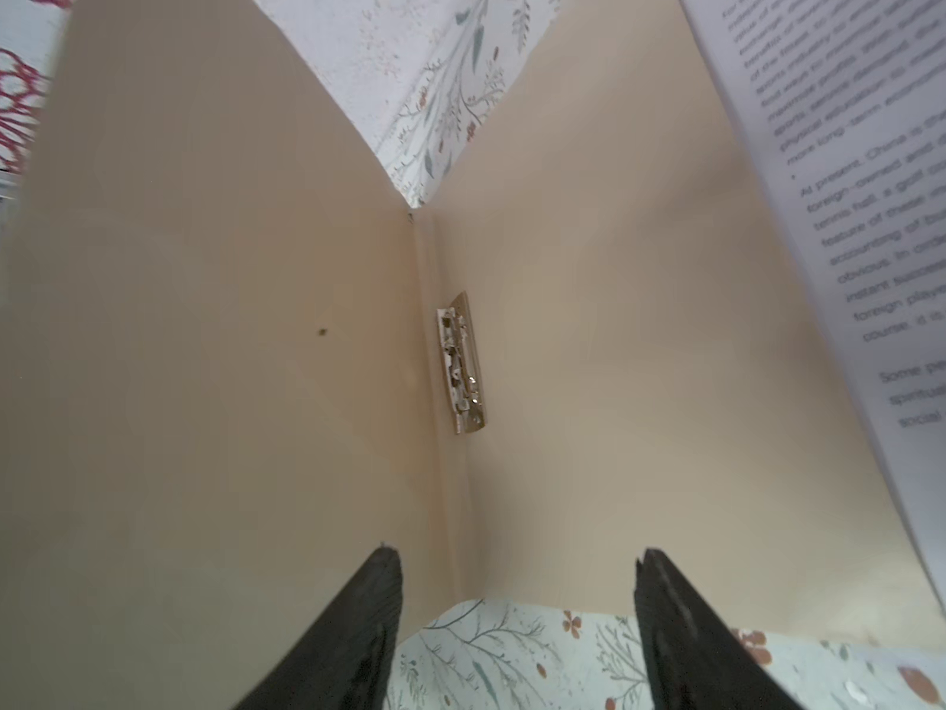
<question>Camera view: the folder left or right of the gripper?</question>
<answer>Right.</answer>
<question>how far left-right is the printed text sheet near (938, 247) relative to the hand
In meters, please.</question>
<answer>Right by 0.123 meters.</answer>
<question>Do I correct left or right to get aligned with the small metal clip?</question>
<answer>Left.</answer>
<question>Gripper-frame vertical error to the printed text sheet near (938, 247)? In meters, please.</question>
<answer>Up by 0.060 meters.</answer>
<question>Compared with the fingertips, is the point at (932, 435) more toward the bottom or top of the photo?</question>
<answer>Top.</answer>
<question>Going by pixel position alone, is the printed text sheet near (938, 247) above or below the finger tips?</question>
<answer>Above.</answer>
